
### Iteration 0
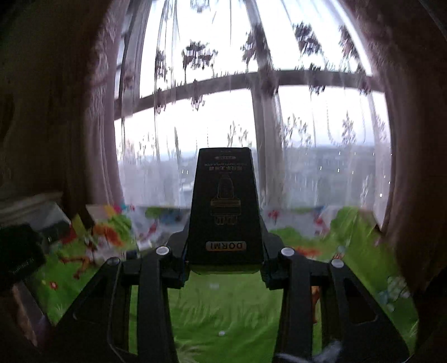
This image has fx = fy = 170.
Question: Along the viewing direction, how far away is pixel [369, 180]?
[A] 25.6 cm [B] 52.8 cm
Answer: B

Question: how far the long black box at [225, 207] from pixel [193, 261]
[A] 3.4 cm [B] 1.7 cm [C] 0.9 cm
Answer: A


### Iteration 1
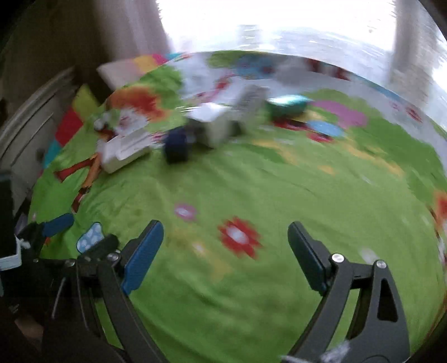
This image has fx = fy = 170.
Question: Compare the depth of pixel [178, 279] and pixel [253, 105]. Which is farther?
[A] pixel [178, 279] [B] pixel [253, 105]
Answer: B

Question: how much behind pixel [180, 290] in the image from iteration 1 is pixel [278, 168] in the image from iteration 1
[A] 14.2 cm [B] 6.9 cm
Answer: B

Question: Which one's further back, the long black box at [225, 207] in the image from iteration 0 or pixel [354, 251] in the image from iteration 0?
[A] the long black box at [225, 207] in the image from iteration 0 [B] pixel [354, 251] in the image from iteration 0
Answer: B

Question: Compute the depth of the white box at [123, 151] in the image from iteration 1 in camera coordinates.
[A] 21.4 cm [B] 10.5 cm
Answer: A

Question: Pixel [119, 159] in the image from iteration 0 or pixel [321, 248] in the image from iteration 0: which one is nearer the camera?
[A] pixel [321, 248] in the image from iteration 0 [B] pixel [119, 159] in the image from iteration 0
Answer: A

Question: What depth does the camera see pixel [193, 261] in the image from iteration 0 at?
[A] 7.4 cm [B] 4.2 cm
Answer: A

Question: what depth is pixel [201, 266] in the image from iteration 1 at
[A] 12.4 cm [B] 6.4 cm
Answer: A

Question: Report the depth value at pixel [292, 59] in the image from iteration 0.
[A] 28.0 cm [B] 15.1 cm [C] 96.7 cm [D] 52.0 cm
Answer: D

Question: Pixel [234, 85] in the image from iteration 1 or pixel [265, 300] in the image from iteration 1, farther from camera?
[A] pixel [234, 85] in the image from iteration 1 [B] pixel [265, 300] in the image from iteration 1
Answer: A

